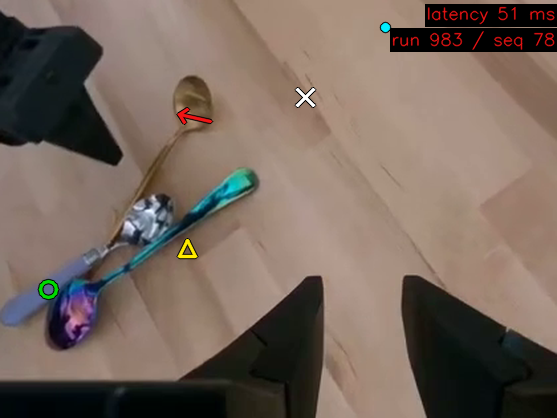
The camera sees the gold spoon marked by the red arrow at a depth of 34.5 cm.
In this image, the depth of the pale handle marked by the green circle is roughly 34.0 cm.
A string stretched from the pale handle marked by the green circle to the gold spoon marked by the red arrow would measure 16.4 cm.
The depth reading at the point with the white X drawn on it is 32.3 cm.
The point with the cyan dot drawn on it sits 31.6 cm from the camera.
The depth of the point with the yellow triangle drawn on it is 32.5 cm.
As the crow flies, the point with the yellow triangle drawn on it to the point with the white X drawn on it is 14.2 cm.
